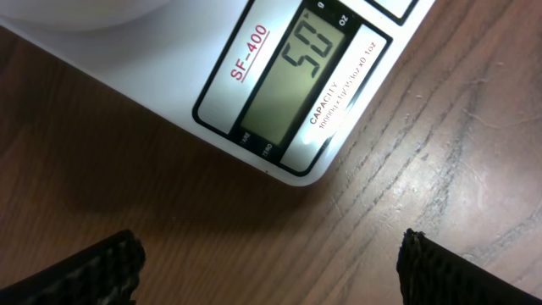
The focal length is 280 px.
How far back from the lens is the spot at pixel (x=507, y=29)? 0.123 m
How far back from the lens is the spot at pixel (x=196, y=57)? 0.109 m
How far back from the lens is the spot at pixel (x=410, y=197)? 0.140 m
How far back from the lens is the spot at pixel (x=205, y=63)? 0.109 m
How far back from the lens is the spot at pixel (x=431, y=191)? 0.139 m
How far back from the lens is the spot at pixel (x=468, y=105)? 0.130 m
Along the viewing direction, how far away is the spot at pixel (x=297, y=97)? 0.115 m
